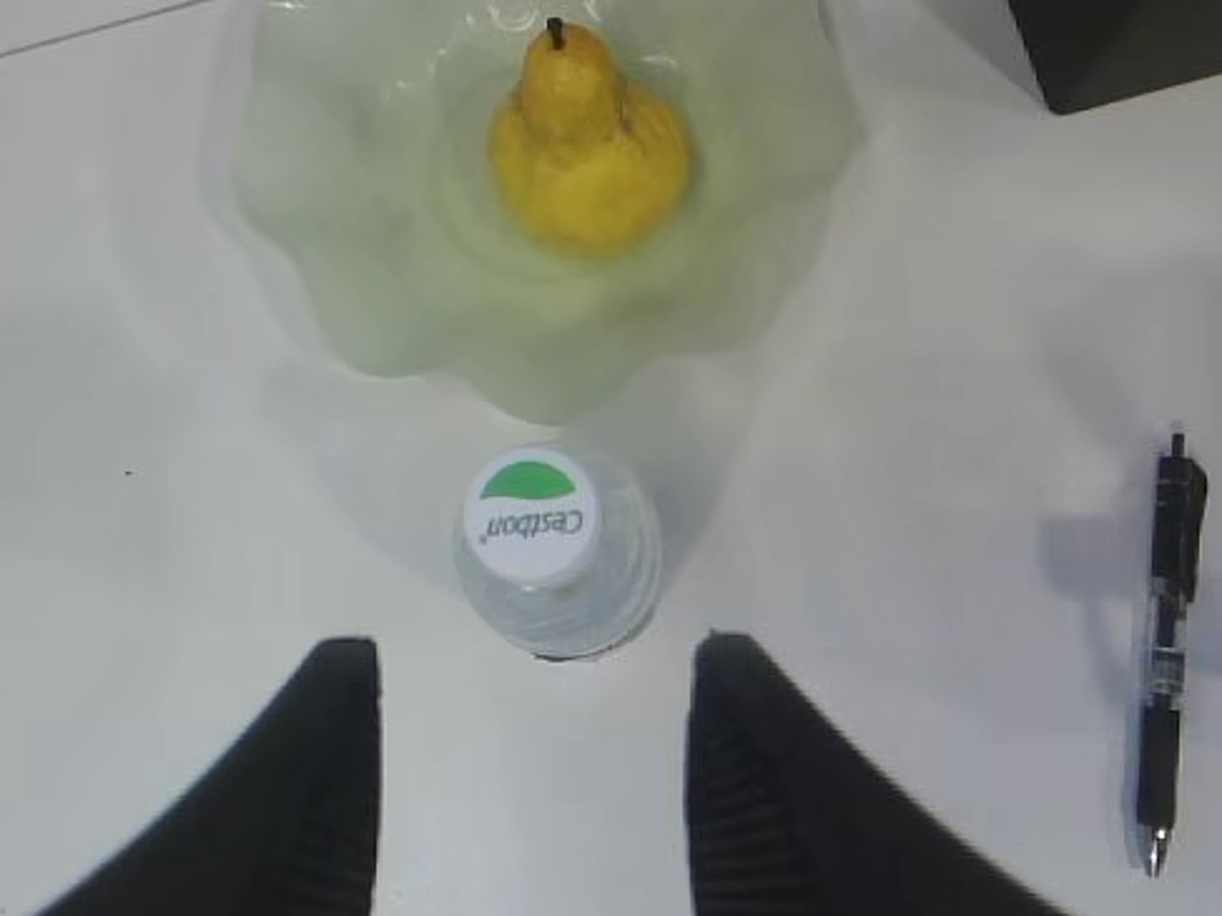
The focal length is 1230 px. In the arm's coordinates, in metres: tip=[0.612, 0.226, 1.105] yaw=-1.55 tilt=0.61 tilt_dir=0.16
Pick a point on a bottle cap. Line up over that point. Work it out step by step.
Bottle cap: at (533, 515)
Spot straight below the gripper: (606, 708)
Offset right in the image ≈ -0.012 m
Offset up in the image ≈ 0.043 m
Image right, in the arm's axes = (cos(yaw), sin(yaw)) = (cos(-1.55), sin(-1.55)) = (0.021, -1.000)
Image up, in the arm's axes = (-sin(yaw), cos(yaw)) = (1.000, 0.021)
Move = offset right × image right + offset up × image up = -0.012 × (0.021, -1.000) + 0.043 × (1.000, 0.021) = (0.043, 0.013) m
Goal = tip + move = (0.612, 0.226) + (0.043, 0.013) = (0.655, 0.239) m
Distance to move = √(0.043² + 0.013²) = 0.045 m
Lined up already (within 0.02 m)? 0.045 ≥ 0.02, so no
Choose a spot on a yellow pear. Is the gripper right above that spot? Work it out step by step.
Yellow pear: at (588, 146)
Spot straight below the gripper: (606, 708)
Offset right in the image ≈ -0.003 m
Offset up in the image ≈ 0.183 m
Image right, in the arm's axes = (cos(yaw), sin(yaw)) = (cos(-1.55), sin(-1.55)) = (0.021, -1.000)
Image up, in the arm's axes = (-sin(yaw), cos(yaw)) = (1.000, 0.021)
Move = offset right × image right + offset up × image up = -0.003 × (0.021, -1.000) + 0.183 × (1.000, 0.021) = (0.183, 0.007) m
Goal = tip + move = (0.612, 0.226) + (0.183, 0.007) = (0.795, 0.233) m
Distance to move = √(0.183² + 0.007²) = 0.183 m
Lined up (within 0.02 m)? 0.183 ≥ 0.02, so no
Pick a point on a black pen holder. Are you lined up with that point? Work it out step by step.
Black pen holder: at (1122, 21)
Spot straight below the gripper: (606, 708)
Offset right in the image ≈ 0.170 m
Offset up in the image ≈ 0.219 m
Image right, in the arm's axes = (cos(yaw), sin(yaw)) = (cos(-1.55), sin(-1.55)) = (0.021, -1.000)
Image up, in the arm's axes = (-sin(yaw), cos(yaw)) = (1.000, 0.021)
Move = offset right × image right + offset up × image up = 0.170 × (0.021, -1.000) + 0.219 × (1.000, 0.021) = (0.223, -0.165) m
Goal = tip + move = (0.612, 0.226) + (0.223, -0.165) = (0.835, 0.061) m
Distance to move = √(0.223² + (-0.165)²) = 0.277 m
Lined up (within 0.02 m)? 0.277 ≥ 0.02, so no
